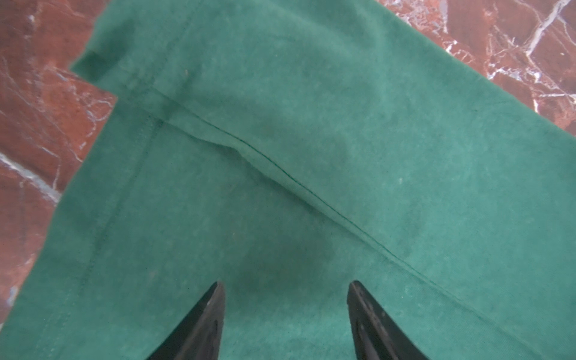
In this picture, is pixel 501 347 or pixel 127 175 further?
pixel 501 347

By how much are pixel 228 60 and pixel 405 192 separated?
126 mm

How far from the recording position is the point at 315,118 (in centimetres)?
11.8

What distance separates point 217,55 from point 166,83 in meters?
0.030

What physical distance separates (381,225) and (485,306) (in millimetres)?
86

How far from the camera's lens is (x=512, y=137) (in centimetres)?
13.7

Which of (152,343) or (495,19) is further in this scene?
(495,19)

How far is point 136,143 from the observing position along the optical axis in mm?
104

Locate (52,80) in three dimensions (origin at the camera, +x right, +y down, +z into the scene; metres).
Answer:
(-0.116, -0.045, 0.100)

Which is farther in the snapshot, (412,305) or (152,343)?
(412,305)

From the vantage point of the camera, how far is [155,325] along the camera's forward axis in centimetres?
10.1

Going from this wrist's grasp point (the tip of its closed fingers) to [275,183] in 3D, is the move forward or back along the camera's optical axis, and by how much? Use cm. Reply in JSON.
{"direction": "forward", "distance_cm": 1.9}

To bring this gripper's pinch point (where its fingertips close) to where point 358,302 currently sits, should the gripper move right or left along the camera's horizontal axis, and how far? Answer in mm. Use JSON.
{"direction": "right", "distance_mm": 29}

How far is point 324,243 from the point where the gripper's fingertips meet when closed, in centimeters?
3.5

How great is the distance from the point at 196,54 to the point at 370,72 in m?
0.101

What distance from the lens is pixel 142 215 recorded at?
0.336 ft

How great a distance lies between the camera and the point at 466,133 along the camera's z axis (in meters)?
0.132

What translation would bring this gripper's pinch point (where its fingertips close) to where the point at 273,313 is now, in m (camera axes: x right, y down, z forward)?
(-0.007, 0.018, 0.016)

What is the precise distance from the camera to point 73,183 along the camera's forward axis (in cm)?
9.9

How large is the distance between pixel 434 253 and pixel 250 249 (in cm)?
11.2

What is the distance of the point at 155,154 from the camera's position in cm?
10.5

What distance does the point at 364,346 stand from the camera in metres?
0.079

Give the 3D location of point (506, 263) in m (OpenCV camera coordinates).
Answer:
(0.143, 0.052, 0.131)

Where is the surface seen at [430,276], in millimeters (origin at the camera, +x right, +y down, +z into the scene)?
(87, 56, 123)

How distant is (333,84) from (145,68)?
0.102 metres
